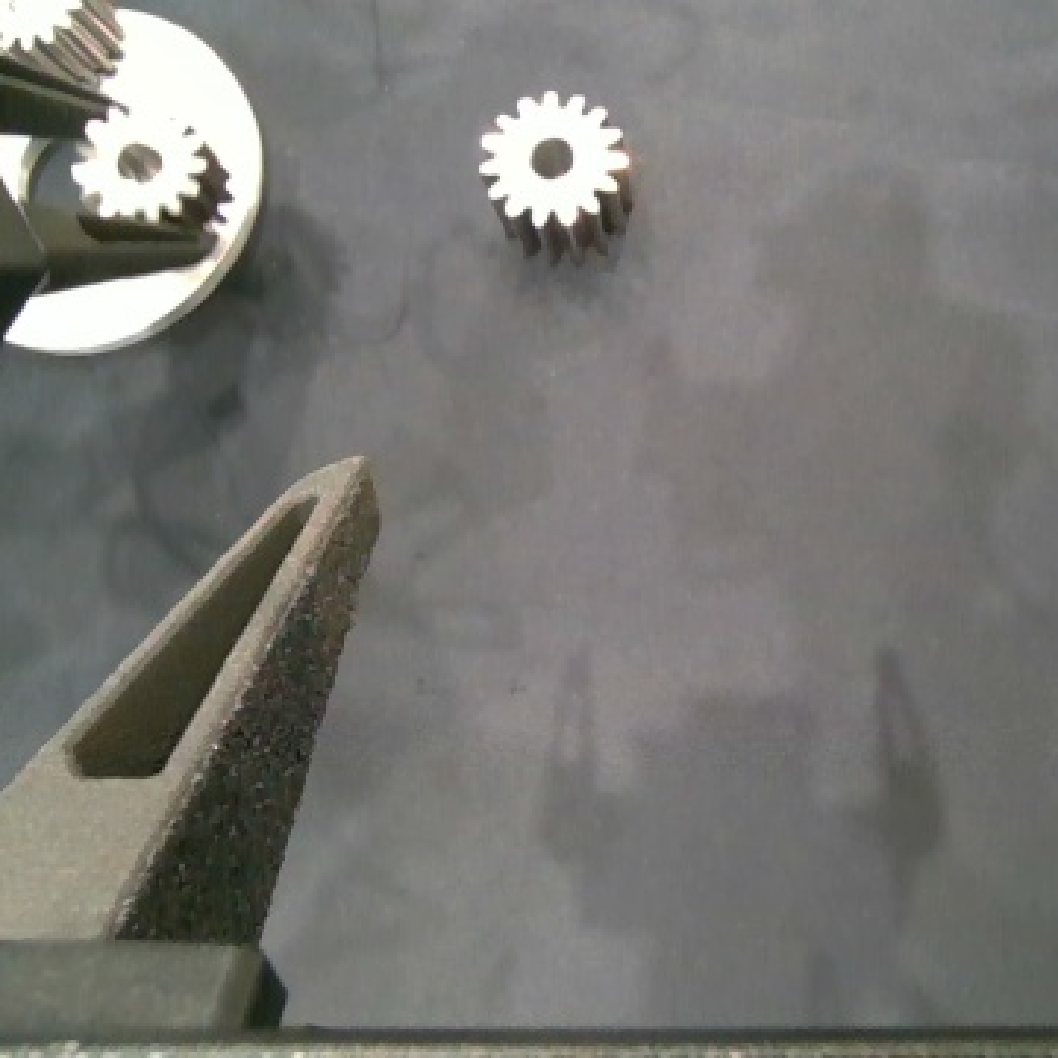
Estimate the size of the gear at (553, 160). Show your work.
Actual size: about 5.2 cm
Edge pixels: (530, 99), (586, 247)
Size in the image = sqrt((586 - 530)^2 + (247 - 99)^2) = 158 px
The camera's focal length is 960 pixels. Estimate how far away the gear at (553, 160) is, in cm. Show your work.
Distance = focal length * actual size / size in the image = 960 * 5.2 / 158 = 31.6 cm
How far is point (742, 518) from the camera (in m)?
0.331
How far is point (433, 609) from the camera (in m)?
0.334
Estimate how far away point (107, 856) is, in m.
0.071
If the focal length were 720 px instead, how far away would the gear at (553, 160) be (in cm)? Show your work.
Distance = focal length * actual size / size in the image = 720 * 5.2 / 158 = 23.7 cm
